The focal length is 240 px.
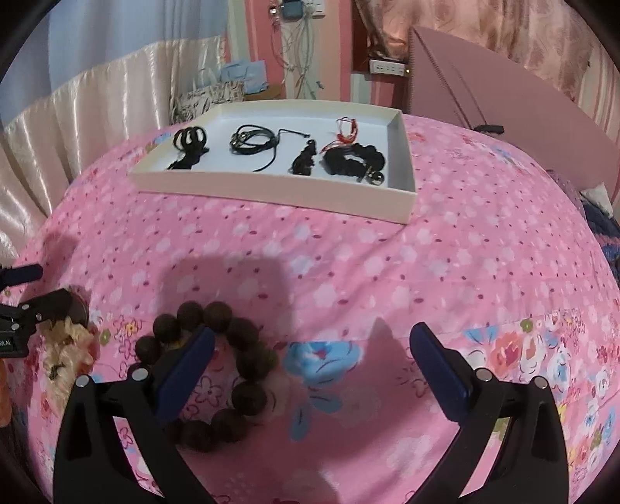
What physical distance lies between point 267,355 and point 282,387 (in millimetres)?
20

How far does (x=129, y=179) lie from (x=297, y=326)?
0.335m

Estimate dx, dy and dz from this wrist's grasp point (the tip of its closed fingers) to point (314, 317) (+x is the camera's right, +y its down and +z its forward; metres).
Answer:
(0.001, 0.002, 0.012)

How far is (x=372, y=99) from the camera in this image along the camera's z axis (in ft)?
2.880

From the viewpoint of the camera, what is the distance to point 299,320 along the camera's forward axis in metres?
0.141

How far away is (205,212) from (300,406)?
0.612 feet

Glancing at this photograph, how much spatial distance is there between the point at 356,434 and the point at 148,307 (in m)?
0.163

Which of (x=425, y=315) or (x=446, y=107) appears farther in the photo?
(x=446, y=107)

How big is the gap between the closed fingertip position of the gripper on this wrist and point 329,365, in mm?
27

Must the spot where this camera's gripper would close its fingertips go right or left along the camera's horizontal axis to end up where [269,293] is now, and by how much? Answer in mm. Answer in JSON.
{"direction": "left", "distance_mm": 28}

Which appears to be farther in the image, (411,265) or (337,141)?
(337,141)

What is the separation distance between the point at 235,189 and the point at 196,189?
0.168 feet

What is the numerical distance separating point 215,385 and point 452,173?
31.2 cm

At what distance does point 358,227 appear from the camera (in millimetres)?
193

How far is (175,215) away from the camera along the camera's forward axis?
0.699 feet

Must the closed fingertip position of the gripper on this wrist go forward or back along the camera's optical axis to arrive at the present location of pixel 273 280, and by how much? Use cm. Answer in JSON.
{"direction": "forward", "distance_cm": 3.1}

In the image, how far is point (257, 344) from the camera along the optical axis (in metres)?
0.125

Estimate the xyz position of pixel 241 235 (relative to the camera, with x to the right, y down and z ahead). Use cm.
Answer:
(-5.6, -1.6, 19.0)

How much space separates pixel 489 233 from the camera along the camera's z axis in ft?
0.587

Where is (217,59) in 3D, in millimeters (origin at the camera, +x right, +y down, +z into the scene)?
(-422, -882, 752)

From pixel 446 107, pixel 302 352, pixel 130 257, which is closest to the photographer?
pixel 302 352

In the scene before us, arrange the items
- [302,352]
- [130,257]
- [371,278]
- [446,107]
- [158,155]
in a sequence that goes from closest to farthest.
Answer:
1. [302,352]
2. [371,278]
3. [130,257]
4. [158,155]
5. [446,107]

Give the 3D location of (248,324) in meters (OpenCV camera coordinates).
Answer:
(-0.035, 0.039, 0.127)

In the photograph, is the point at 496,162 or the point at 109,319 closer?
the point at 109,319

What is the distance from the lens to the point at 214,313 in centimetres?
13.1

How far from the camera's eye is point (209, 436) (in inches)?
3.48

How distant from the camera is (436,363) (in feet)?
0.255
